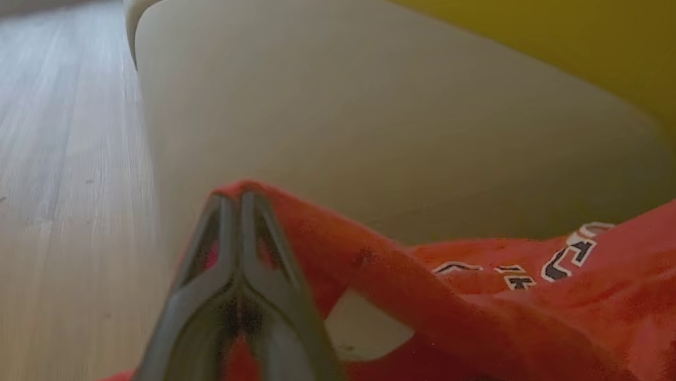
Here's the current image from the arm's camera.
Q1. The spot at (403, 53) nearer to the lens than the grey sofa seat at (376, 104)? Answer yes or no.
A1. No.

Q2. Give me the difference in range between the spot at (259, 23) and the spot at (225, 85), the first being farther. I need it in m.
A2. 0.219 m.

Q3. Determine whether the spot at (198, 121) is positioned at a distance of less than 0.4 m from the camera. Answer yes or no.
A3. No.

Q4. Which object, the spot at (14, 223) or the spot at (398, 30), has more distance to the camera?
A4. The spot at (14, 223).

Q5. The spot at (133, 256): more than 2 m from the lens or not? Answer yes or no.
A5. No.

